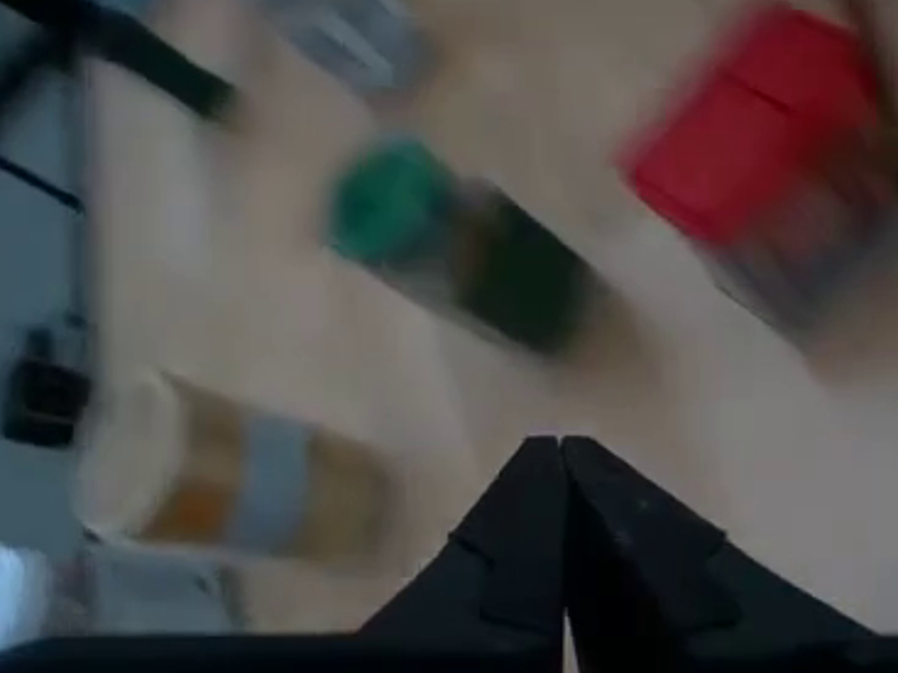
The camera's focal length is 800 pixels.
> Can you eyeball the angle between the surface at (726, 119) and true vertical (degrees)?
89
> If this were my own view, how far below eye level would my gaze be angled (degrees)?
47
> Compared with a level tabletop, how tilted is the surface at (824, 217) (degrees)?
89
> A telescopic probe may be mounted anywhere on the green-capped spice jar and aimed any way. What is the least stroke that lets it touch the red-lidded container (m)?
0.05
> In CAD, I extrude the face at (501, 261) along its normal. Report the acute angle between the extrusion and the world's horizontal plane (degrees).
1
